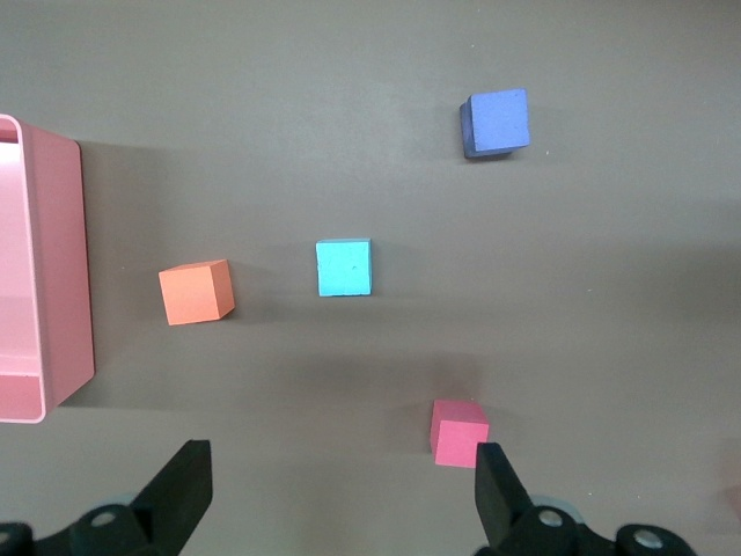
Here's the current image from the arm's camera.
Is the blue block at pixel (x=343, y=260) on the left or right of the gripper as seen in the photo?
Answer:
Left
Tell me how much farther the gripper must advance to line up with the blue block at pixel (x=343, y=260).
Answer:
Around 0.338 meters
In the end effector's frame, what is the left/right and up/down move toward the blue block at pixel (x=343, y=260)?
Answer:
Left 0.024 meters, up 0.058 meters
